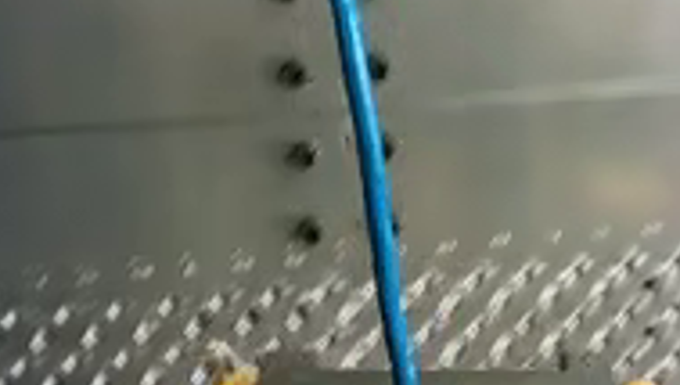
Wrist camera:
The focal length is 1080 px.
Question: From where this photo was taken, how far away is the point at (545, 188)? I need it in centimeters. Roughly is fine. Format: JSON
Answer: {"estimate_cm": 41}

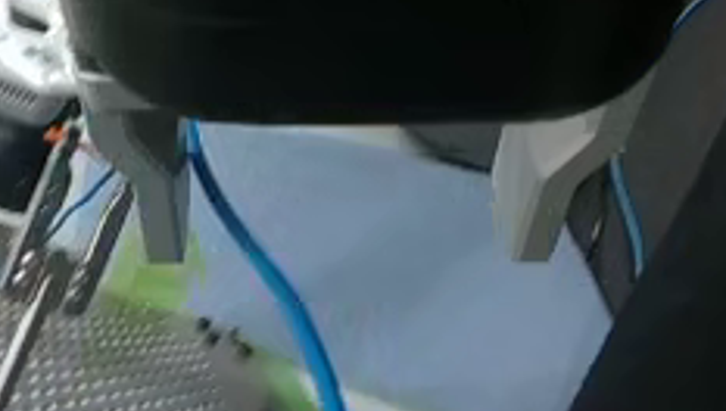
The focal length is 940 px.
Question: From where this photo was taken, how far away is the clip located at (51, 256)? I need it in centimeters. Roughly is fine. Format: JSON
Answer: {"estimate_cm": 32}

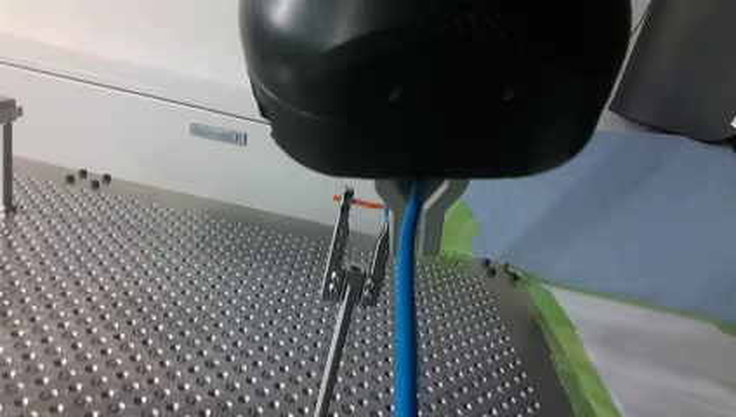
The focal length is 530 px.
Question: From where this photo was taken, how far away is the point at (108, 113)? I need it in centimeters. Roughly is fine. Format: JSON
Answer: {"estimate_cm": 109}

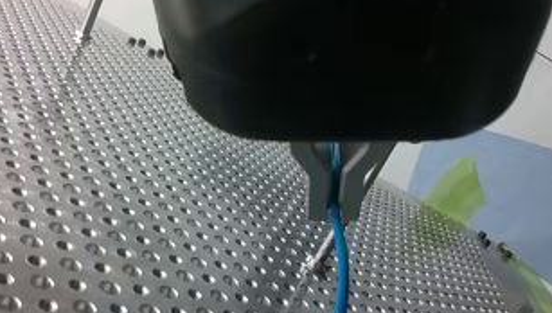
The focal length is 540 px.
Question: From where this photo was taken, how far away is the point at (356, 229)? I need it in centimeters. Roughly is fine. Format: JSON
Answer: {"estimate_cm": 48}

